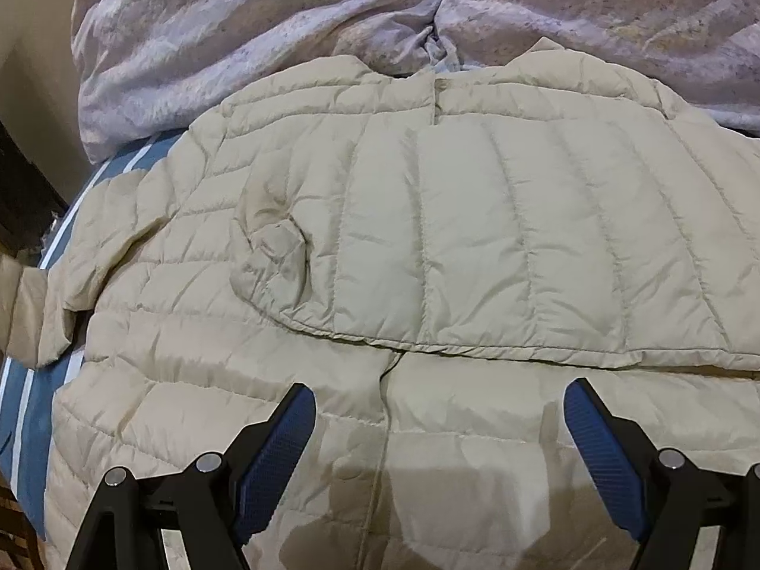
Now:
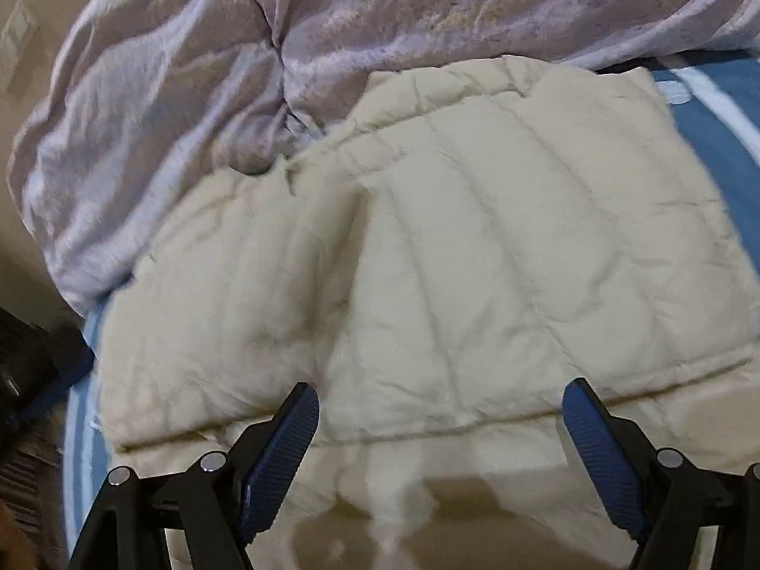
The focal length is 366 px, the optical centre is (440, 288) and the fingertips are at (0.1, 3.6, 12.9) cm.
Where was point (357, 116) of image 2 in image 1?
[523, 66]
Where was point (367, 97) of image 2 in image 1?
[533, 55]
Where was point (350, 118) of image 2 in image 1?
[512, 65]
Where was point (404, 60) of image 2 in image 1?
[575, 41]
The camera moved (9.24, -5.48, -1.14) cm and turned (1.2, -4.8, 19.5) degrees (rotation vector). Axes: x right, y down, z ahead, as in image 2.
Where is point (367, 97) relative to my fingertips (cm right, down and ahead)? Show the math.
Same point in image 1: (533, 55)
Lens distortion: too large to triangulate
Depth: about 27.5 cm
Right of the camera: about -6.2 cm
Down from the camera: about -16.2 cm
From the fingertips = (right, down, depth) - fingertips = (-6.2, -16.2, 27.5) - (0.1, 3.6, 12.9) = (-6.3, -19.8, 14.6) cm
Would the fingertips close on that exact spot? no
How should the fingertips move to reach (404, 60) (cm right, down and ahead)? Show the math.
Same point in image 1: (575, 41)
Lens distortion: too large to triangulate
Depth: about 26.6 cm
Right of the camera: about -3.1 cm
Down from the camera: about -19.4 cm
From the fingertips = (right, down, depth) - fingertips = (-3.1, -19.4, 26.6) - (0.1, 3.6, 12.9) = (-3.2, -23.0, 13.7) cm
Would the fingertips close on that exact spot? no
